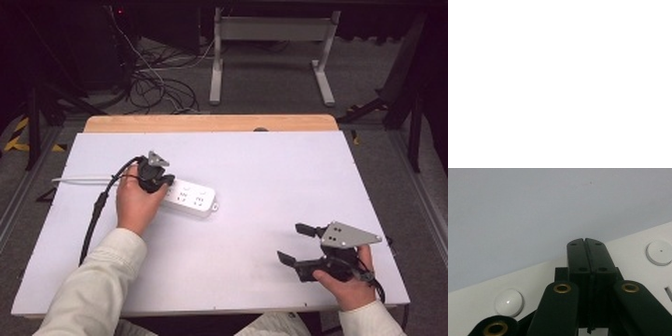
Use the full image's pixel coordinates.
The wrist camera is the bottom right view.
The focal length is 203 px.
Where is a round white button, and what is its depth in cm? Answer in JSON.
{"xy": [509, 300], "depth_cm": 10.5}
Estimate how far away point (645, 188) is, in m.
0.172
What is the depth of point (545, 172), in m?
0.189
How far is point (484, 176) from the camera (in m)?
0.193
